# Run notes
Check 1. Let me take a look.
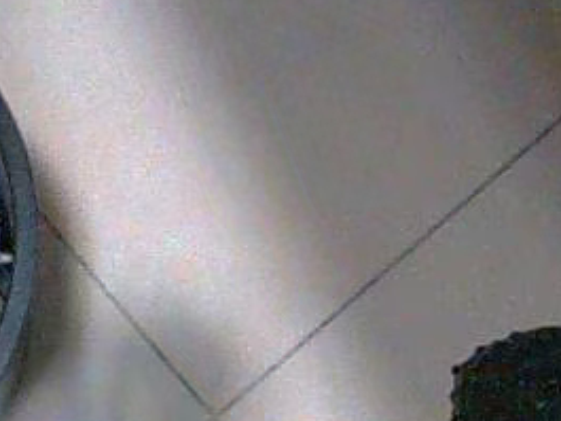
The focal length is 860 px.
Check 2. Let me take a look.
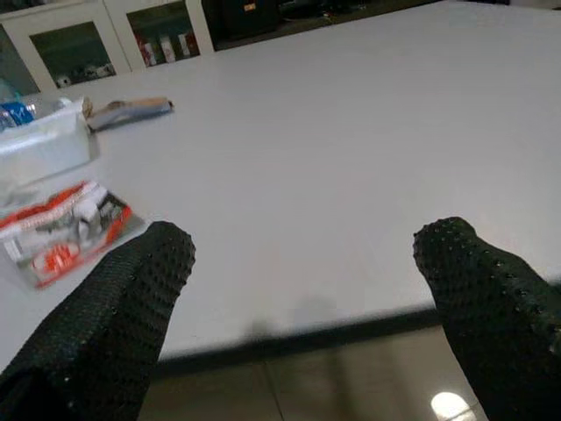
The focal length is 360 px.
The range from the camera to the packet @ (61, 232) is 23 cm.
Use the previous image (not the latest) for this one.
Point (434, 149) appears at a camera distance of 66 cm.
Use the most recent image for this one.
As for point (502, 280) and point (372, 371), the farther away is point (372, 371).
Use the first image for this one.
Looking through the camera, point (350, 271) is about 63 cm away.
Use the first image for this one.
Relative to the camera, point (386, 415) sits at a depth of 61 cm.
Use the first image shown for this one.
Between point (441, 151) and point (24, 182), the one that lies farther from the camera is point (441, 151).
